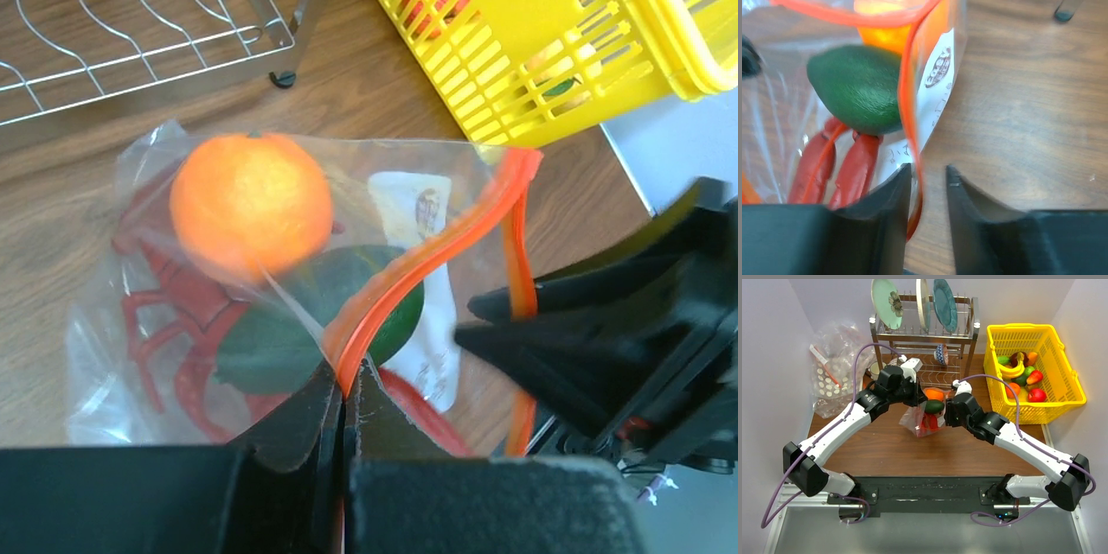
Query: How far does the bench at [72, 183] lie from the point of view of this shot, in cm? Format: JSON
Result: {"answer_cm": 34.2}
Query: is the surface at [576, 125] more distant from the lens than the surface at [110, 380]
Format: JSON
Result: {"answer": true}
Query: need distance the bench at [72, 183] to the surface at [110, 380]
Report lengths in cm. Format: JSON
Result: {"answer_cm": 14.8}
